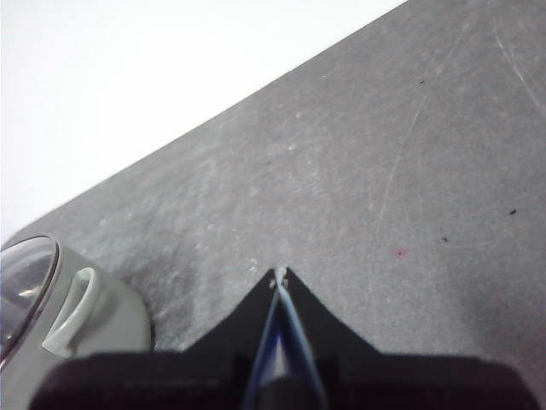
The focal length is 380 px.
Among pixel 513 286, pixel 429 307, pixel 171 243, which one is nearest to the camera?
pixel 513 286

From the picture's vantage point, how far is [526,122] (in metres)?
0.343

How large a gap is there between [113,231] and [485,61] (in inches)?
23.91

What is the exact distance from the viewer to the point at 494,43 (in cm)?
44.9

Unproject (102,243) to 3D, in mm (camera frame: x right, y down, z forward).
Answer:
(-300, 68, 655)

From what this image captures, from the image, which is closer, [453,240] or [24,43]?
[453,240]

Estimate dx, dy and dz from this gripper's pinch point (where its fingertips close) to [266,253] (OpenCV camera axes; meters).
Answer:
(-0.014, 0.027, 0.280)

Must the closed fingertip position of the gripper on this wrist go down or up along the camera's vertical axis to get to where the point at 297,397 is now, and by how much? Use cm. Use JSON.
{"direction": "down", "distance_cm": 2.0}

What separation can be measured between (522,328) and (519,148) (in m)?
0.163

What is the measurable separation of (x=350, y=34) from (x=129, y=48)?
1.348 feet

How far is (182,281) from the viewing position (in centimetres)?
46.1

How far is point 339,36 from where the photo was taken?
2.354 ft

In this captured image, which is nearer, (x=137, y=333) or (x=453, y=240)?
(x=453, y=240)

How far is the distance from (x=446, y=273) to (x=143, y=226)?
47.6 centimetres

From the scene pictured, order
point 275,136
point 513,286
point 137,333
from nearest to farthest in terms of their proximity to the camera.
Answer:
point 513,286 < point 137,333 < point 275,136

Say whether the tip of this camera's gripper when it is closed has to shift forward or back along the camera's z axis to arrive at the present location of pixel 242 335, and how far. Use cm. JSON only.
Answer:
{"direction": "back", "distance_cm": 4.9}

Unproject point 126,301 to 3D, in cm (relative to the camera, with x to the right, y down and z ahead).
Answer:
(-15.3, 9.7, 38.7)

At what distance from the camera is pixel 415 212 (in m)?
0.342

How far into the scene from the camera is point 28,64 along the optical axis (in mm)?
736

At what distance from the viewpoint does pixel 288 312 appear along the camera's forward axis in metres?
0.098

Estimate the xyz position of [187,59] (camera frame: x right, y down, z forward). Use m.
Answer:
(-0.177, -0.276, 0.737)

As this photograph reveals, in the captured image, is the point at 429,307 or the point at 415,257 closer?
the point at 429,307

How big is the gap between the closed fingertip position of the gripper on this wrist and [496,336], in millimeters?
182

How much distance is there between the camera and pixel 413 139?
1.347 ft

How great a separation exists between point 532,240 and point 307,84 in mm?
467

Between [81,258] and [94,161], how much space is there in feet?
1.840

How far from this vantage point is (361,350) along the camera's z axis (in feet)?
0.258
